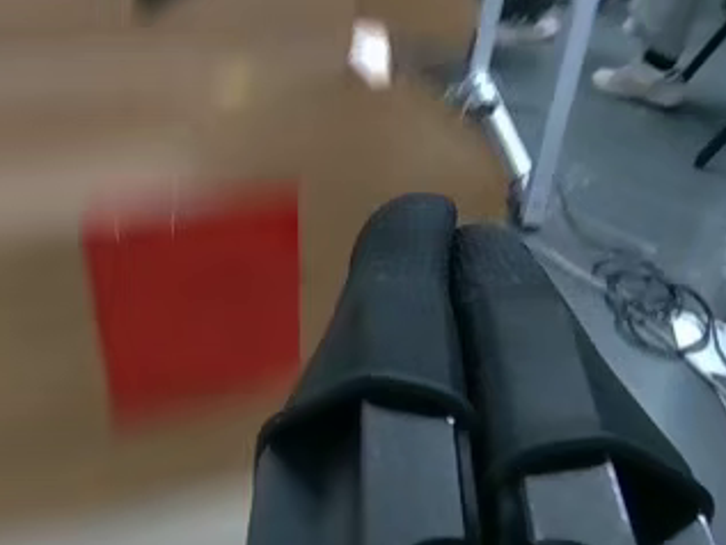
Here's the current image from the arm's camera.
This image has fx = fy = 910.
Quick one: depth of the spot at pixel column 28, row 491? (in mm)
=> 216 mm
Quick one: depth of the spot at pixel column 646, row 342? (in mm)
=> 1488 mm
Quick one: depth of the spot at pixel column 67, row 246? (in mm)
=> 194 mm
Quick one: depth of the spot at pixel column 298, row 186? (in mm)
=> 208 mm
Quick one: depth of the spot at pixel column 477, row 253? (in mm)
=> 83 mm
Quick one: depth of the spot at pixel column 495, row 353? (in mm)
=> 70 mm
